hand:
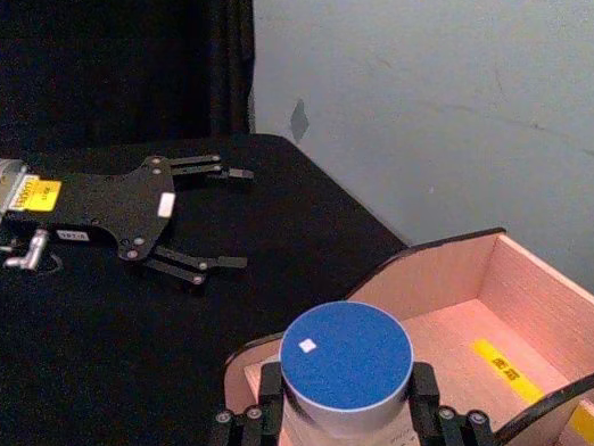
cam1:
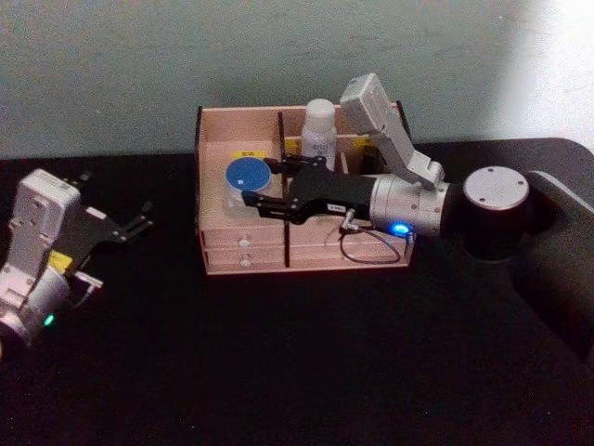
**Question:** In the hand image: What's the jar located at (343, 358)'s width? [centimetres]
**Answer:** 4.5

